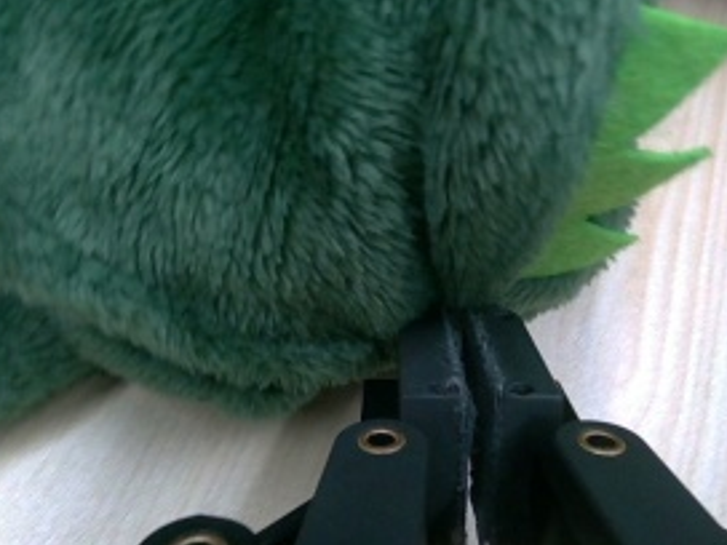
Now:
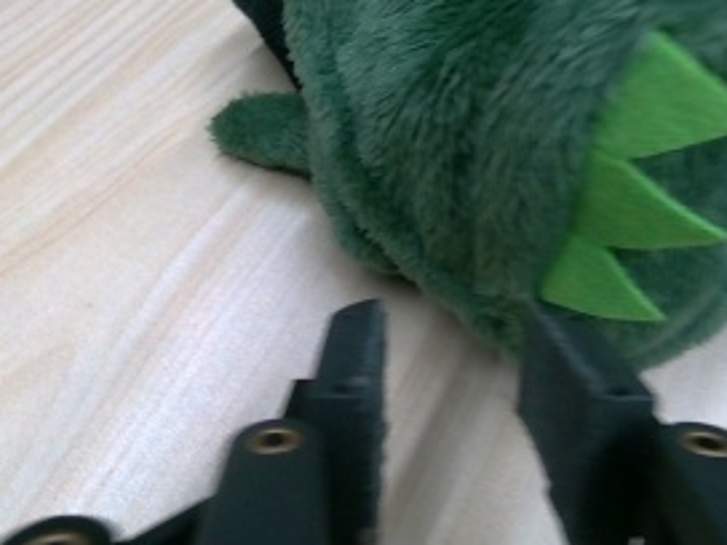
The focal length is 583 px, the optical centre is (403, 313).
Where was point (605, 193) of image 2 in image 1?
moved
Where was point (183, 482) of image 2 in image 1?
out of view
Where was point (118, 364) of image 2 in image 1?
out of view
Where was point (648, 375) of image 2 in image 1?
hidden
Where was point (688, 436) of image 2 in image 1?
on the gripper
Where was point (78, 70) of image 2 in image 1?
out of view
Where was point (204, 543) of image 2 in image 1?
on the gripper
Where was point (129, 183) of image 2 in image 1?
out of view
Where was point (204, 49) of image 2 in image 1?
out of view
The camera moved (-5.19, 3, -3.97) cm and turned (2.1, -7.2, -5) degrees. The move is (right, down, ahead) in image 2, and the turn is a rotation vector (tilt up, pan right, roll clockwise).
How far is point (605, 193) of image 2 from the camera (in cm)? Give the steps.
In image 1: it moved, so can't triangulate
Estimated depth ≈ 9.4 cm
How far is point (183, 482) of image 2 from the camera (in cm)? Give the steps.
In image 1: out of view, so can't triangulate
Estimated depth ≈ 12.8 cm
